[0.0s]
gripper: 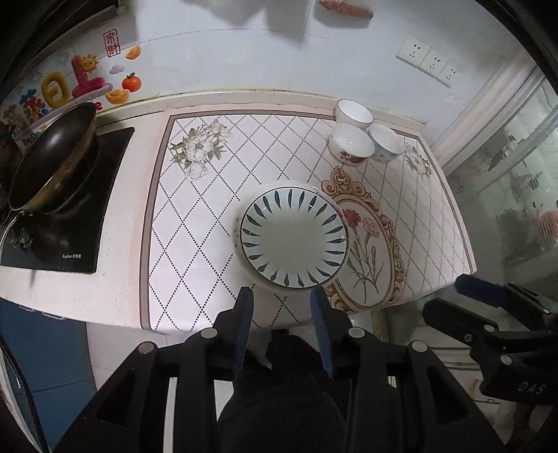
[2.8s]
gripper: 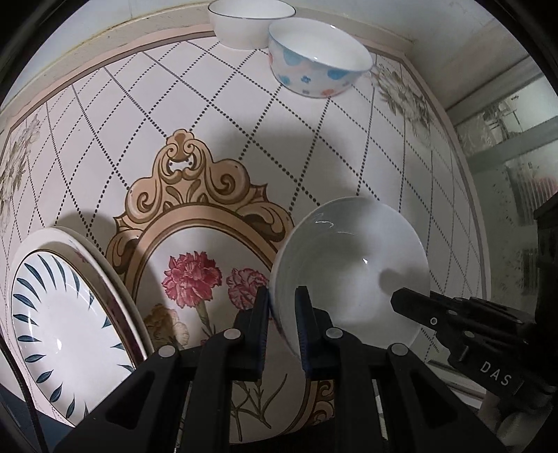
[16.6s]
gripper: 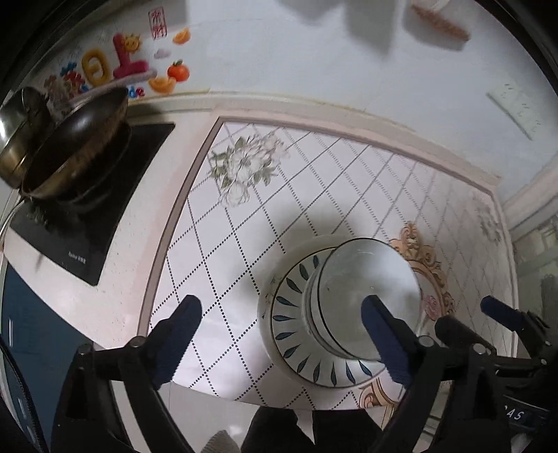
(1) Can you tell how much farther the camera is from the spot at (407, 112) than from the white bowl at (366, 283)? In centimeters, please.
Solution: 17
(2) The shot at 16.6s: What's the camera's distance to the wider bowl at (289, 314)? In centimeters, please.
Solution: 25
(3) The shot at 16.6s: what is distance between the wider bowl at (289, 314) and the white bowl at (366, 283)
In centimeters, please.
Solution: 10
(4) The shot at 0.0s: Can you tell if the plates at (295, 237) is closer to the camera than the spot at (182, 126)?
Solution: yes
